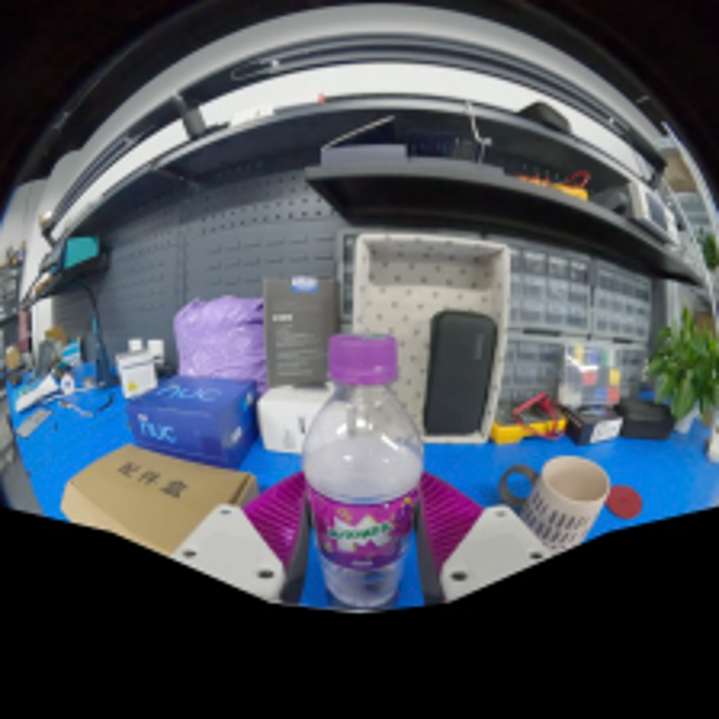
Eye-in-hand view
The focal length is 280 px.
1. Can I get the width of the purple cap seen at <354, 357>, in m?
I'd say 0.019 metres.
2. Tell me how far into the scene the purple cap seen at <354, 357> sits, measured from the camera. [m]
Maybe 0.108 metres.
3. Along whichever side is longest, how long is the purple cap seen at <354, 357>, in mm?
It measures roughly 27 millimetres.
